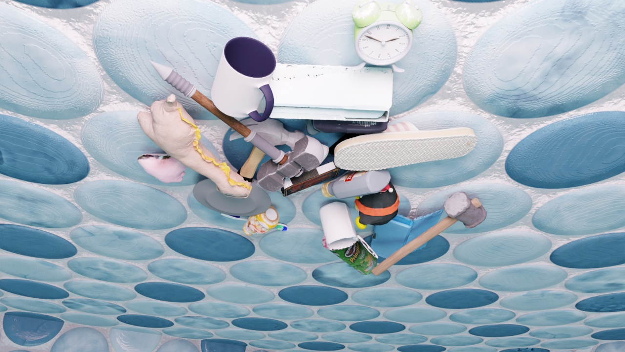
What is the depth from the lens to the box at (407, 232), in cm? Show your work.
Edges: (376, 254), (442, 209)
Physical size across the view ≈ 21.1 cm
Apparent size = √((442 - 376)² + (254 - 209)²) = 80 px
Focal length ≈ 450 px
Distance from the camera = focal length × physical size / apparent size = 450 × 21.1 / 80 = 118.7 cm
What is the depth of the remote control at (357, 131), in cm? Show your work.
Edges: (320, 129), (387, 126)
Physical size across the view ≈ 12.7 cm
Apparent size = √((387 - 320)² + (129 - 126)²) = 67 px
Distance from the camera = focal length × physical size / apparent size = 450 × 12.7 / 67 = 85.3 cm
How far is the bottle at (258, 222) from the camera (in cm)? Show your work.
Edges: (243, 231), (278, 214)
Physical size across the view ≈ 9.8 cm
Apparent size = √((278 - 243)² + (231 - 214)²) = 39 px
Distance from the camera = focal length × physical size / apparent size = 450 × 9.8 / 39 = 113.1 cm
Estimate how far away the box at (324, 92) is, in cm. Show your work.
Edges: (271, 90), (392, 94)
Physical size across the view ≈ 19.6 cm
Apparent size = √((392 - 271)² + (94 - 90)²) = 121 px
Distance from the camera = focal length × physical size / apparent size = 450 × 19.6 / 121 = 72.9 cm
